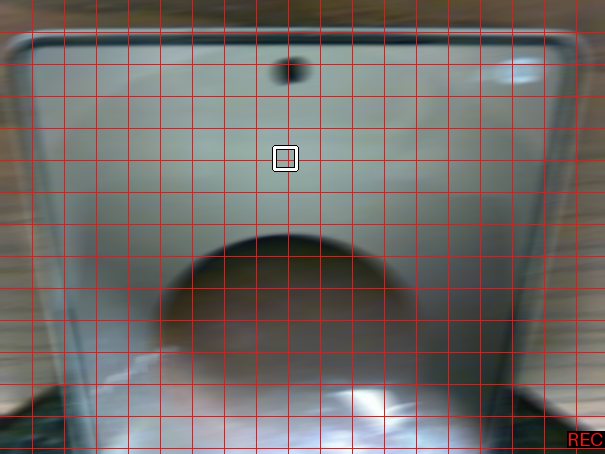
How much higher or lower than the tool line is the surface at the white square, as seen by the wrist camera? Up 52 mm
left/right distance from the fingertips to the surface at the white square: Right 3 mm
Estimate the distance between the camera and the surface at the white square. 74 mm
